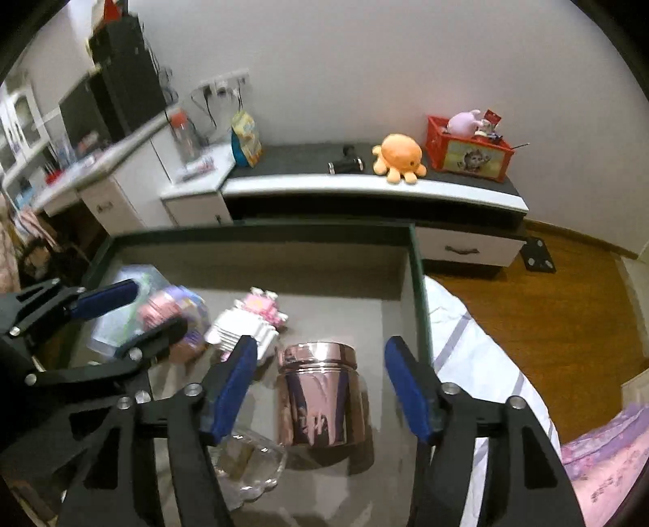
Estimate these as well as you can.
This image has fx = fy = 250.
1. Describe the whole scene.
A gripper with black arms and blue tips reaches over a dark-rimmed grey tray holding a shiny copper-coloured jar, a clear container and a few other small items. Behind it, a low black-and-white cabinet along a pale wall holds an orange plush toy and a red box. To the right are a wooden floor and some white and pink fabric.
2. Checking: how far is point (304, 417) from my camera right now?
approximately 0.102 m
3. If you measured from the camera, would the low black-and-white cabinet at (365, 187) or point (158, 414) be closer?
point (158, 414)
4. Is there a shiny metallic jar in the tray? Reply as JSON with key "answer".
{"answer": "yes"}
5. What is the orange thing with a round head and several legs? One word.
Octopus
